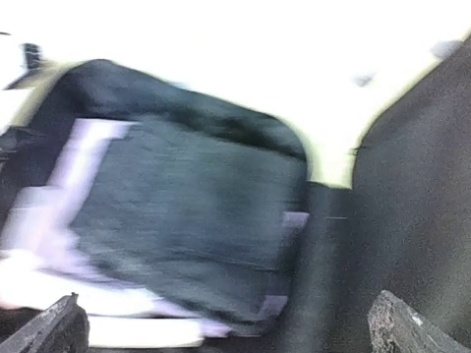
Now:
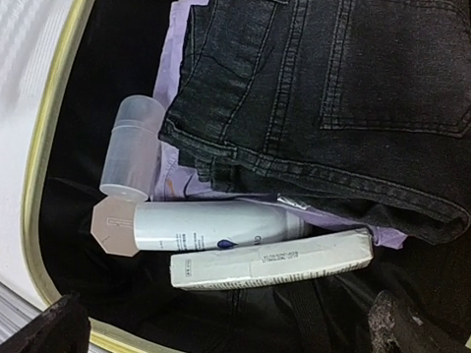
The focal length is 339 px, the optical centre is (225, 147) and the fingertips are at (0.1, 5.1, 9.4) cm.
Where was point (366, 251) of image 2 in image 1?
[199, 334]
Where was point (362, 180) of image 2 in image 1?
[200, 287]
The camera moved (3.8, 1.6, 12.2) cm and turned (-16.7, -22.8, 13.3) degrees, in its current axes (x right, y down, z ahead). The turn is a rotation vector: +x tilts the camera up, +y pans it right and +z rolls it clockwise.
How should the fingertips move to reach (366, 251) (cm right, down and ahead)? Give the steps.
Same point in image 1: (199, 334)
Lens distortion: too large to triangulate
Depth ≈ 23.3 cm
Right of the camera ≈ 10.7 cm
Down from the camera ≈ 7.8 cm
Offset = (right, down, depth) - fingertips = (10.7, 7.8, 23.3) - (0.1, 5.1, 9.4) = (10.6, 2.7, 13.9) cm
Would the fingertips close on that exact spot? no
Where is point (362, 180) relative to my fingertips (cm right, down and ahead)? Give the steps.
Same point in image 1: (200, 287)
Lens distortion: small
With the camera's turn undone = (200, 287) rotated by (16.7, 22.8, -13.3) degrees = (358, 172)
Disparity in y = 172 - 180 = -8 px, too small to triangulate
Depth ≈ 21.8 cm
Right of the camera ≈ 9.4 cm
Down from the camera ≈ 2.3 cm
Offset = (right, down, depth) - fingertips = (9.4, 2.3, 21.8) - (0.1, 5.1, 9.4) = (9.3, -2.8, 12.4) cm
Would the fingertips close on that exact spot? no
